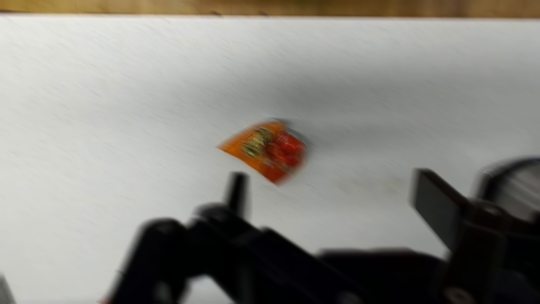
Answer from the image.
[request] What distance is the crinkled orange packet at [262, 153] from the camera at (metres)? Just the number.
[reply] 0.490
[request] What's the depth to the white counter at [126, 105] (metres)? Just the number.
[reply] 0.485
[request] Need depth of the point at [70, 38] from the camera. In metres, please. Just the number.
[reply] 0.439
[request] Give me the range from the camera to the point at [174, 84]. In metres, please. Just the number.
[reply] 0.477
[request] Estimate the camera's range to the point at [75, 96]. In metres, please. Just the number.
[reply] 0.473
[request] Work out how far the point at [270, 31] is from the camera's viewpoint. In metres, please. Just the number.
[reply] 0.457
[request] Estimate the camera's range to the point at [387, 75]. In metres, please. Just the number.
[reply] 0.498
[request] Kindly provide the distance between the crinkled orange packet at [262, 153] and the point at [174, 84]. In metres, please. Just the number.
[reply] 0.172
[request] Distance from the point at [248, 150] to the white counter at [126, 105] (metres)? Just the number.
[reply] 0.203
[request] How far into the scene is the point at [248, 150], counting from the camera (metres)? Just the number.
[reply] 0.501
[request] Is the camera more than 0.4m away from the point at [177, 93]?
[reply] yep
